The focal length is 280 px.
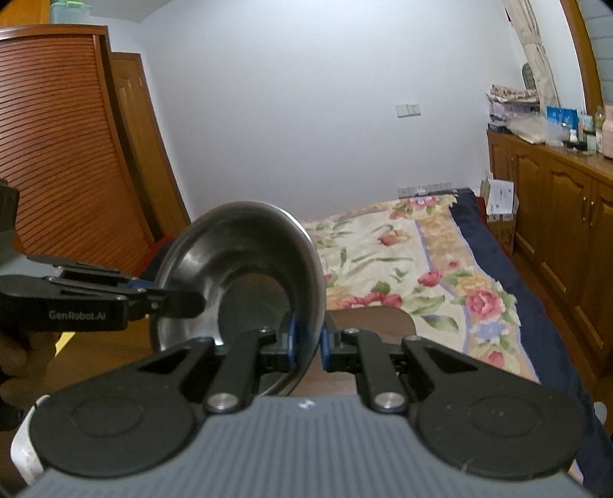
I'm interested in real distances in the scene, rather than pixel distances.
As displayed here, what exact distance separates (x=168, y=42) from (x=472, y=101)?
8.008 ft

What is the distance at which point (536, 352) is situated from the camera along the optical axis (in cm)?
45.0

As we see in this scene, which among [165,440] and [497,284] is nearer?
[165,440]

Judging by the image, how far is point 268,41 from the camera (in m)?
1.616

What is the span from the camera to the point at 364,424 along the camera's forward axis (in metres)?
0.047

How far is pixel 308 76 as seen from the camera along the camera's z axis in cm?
171.1

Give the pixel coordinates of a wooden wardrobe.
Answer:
(68, 145)

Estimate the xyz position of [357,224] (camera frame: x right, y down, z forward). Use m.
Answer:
(0.215, -0.122, 1.251)

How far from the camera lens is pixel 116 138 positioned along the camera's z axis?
3.537ft

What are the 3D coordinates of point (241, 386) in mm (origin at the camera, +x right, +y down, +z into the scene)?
(-17, 34, 64)

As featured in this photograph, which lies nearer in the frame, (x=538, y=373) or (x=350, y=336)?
(x=350, y=336)

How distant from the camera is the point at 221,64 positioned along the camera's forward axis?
1.746m

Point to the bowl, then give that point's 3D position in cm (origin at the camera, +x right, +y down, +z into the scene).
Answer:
[245,275], at (-4.2, 1.6, 18.4)

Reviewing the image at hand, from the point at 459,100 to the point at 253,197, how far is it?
1.752 m

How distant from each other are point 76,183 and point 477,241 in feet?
5.285

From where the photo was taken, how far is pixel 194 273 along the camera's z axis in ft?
0.596

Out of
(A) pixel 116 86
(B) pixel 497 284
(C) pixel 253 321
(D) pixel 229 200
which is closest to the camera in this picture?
(C) pixel 253 321

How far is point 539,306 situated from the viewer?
57.1 cm

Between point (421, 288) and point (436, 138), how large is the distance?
57.51 inches
